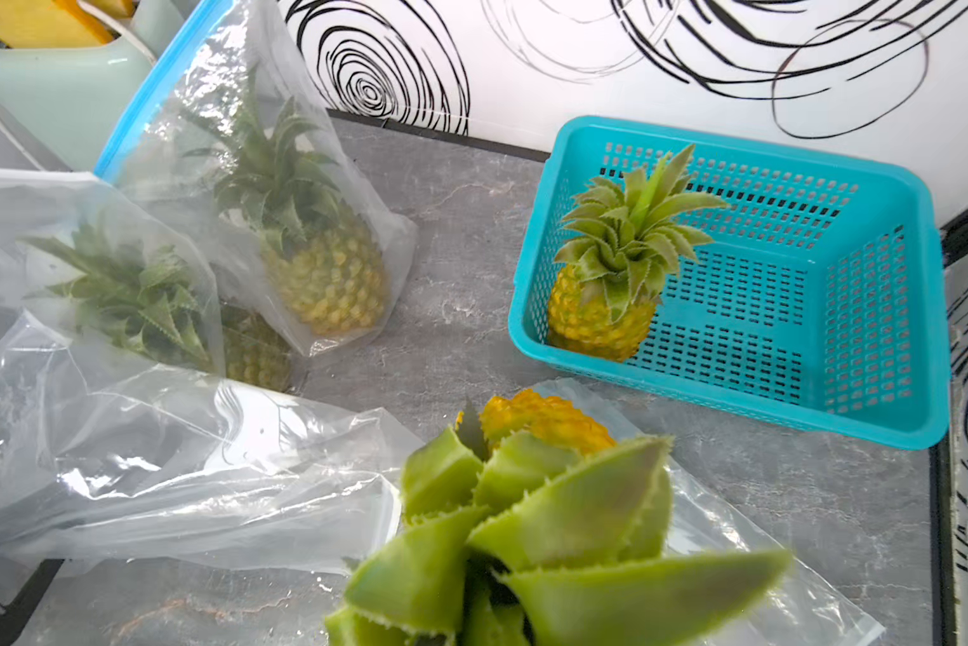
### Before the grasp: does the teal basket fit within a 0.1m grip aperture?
No.

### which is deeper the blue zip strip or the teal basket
The teal basket.

